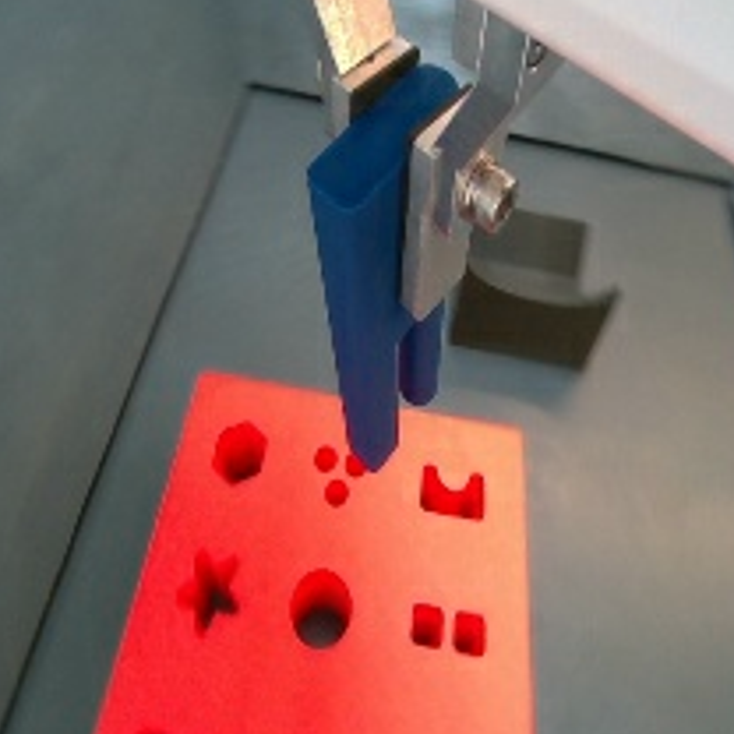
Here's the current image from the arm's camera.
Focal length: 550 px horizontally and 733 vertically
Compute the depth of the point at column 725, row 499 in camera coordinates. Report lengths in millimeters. Looks like 424 mm.
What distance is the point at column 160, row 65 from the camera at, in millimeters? That's 519 mm.
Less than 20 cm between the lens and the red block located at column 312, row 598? no
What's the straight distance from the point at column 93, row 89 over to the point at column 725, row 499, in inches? About 22.1 in, straight-line.
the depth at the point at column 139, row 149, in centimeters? 48.4 cm from the camera.
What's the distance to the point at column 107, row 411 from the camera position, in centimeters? 41.3 cm from the camera.
